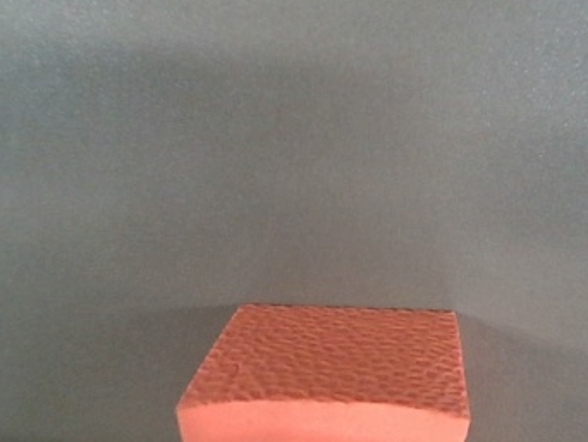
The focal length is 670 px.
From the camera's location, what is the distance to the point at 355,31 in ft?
0.565

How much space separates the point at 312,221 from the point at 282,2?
58mm

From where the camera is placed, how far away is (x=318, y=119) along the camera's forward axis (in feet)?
0.585

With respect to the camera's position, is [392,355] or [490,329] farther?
[490,329]

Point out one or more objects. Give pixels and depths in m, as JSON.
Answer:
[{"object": "orange block", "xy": [329, 405], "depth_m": 0.125}]

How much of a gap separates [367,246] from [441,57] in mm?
54

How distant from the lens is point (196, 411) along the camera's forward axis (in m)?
0.130

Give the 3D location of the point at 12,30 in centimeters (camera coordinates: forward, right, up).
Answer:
(18.6, -7.4, 5.1)

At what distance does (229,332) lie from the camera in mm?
165

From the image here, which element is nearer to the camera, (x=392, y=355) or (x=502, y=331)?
(x=392, y=355)

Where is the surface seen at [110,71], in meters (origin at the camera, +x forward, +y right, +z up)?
(0.184, -0.048, 0.040)

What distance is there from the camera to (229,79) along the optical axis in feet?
0.590

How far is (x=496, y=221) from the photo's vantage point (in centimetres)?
17.6

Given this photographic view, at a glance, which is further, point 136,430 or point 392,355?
point 136,430

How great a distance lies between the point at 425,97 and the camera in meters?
0.173

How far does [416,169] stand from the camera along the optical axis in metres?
0.177

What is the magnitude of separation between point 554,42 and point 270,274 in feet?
0.322

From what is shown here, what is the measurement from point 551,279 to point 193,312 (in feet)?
0.332
